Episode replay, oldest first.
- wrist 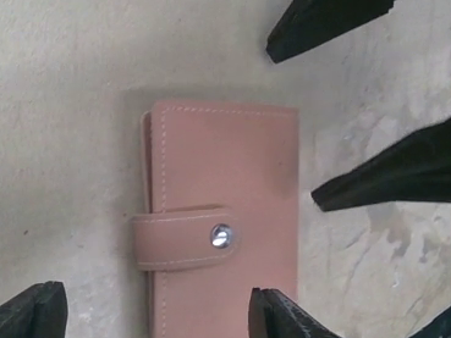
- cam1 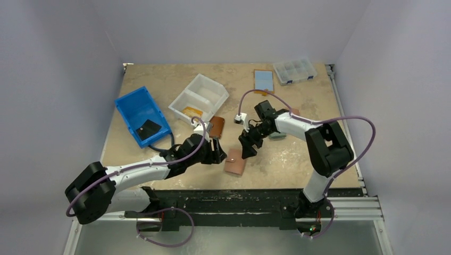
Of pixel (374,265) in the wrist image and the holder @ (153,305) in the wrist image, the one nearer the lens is the holder @ (153,305) in the wrist image.
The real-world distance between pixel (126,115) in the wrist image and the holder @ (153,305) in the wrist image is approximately 7.7 cm.
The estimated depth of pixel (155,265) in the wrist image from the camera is 20.0 cm.
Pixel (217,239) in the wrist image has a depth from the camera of 21.0 cm.
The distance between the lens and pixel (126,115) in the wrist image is 21.3 cm.
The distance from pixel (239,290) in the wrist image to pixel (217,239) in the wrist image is 2.8 cm.
